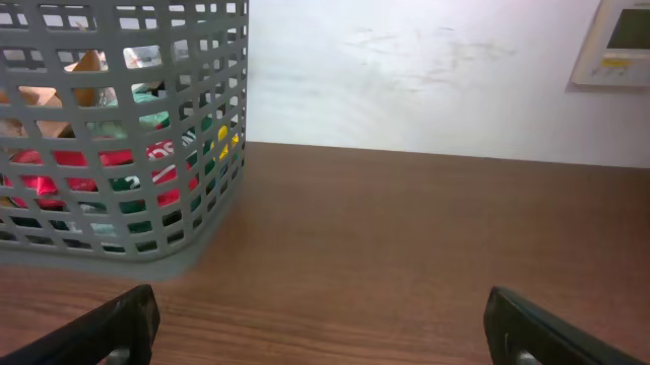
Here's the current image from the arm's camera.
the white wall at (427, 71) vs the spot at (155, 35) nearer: The spot at (155, 35).
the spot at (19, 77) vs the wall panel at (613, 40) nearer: The spot at (19, 77).
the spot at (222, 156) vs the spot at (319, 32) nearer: The spot at (222, 156).
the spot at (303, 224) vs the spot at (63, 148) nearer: The spot at (63, 148).
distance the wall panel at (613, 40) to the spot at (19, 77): 69.4 cm.
